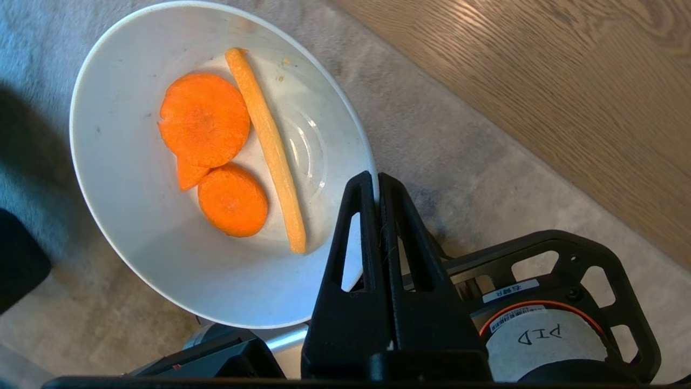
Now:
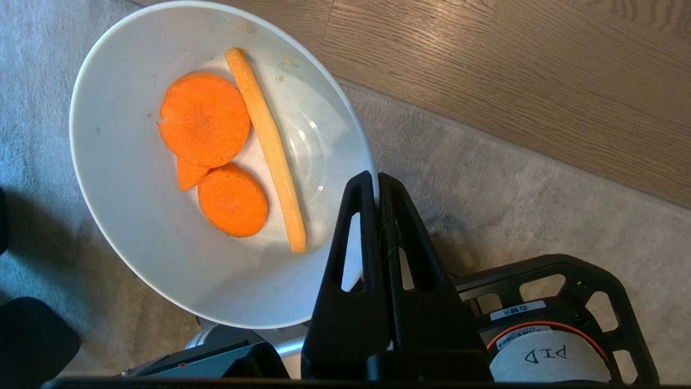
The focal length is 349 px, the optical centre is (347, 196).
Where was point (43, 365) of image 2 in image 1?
[7, 286]
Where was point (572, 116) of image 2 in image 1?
[630, 169]
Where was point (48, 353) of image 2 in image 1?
[14, 274]
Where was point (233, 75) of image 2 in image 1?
moved
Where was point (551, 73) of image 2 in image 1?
[627, 122]
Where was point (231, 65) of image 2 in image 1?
moved
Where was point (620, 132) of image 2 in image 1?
[667, 195]
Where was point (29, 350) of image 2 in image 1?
out of view
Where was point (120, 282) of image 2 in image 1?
hidden
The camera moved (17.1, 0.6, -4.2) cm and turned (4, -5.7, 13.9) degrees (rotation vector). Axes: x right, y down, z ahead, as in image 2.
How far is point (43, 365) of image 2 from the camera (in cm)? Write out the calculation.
In image 1: (7, 286)
Lens distortion: small
Corrected for the turn = (7, 286) rotated by (-4, 5.7, -13.9) degrees = (92, 375)
Parallax in x = 92 − 43 = 49 px
Pixels from centre = 92 − 347 = -255 px
Depth = (focal length × move right − pixels from centre × move ahead) / parallax = (349 × 17.1 − (-255) × (-4.2)) / 49 = (5967.9 − 1071) / 49 = 4896.9 / 49 = 99.9 cm
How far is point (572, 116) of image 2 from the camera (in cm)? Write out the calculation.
In image 1: (630, 169)
Lens distortion: small
Corrected for the turn = (630, 169) rotated by (-4, 5.7, -13.9) degrees = (675, 115)
Parallax in x = 675 − 572 = 103 px
Pixels from centre = 675 − 347 = 328 px
Depth = (focal length × move right − pixels from centre × move ahead) / parallax = (349 × 17.1 − 328 × (-4.2)) / 103 = (5967.9 − (-1377.6)) / 103 = 7345.5 / 103 = 71.3 cm
